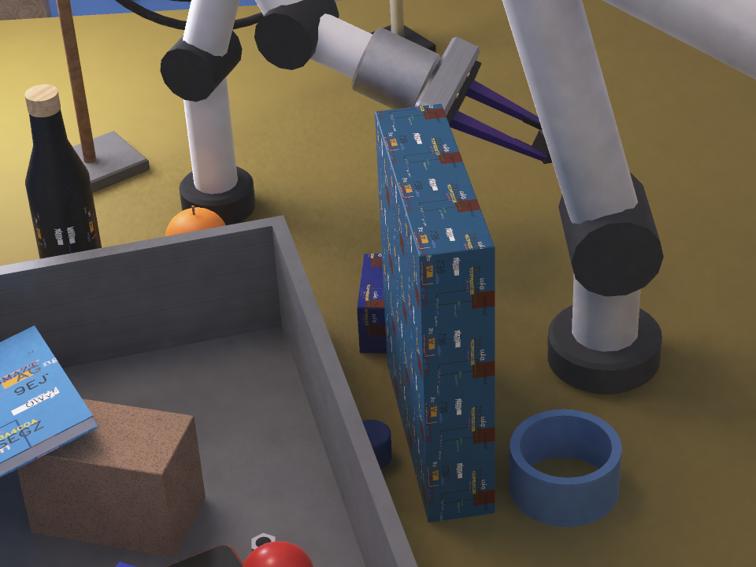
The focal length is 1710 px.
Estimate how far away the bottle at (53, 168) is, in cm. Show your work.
Physical span ~ 5.3 cm
Opposite edges: (27, 174), (83, 163)
Apparent span = sqrt((83 - 27)**2 + (174 - 163)**2) = 57 px
Distance = focal length * physical span / apparent span = 1710 * 5.3 / 57 = 159.0 cm
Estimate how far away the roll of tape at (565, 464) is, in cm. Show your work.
Physical span ~ 10.2 cm
Opposite edges: (565, 409), (565, 526)
Apparent span = 526 - 409 = 117 px
Distance = focal length * physical span / apparent span = 1710 * 10.2 / 117 = 149.1 cm
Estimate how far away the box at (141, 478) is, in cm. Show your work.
Physical span ~ 14.7 cm
Opposite edges: (34, 460), (204, 490)
Apparent span = sqrt((204 - 34)**2 + (490 - 460)**2) = 173 px
Distance = focal length * physical span / apparent span = 1710 * 14.7 / 173 = 145.3 cm
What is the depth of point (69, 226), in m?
1.607
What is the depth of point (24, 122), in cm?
195.9
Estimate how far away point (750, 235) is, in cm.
172.4
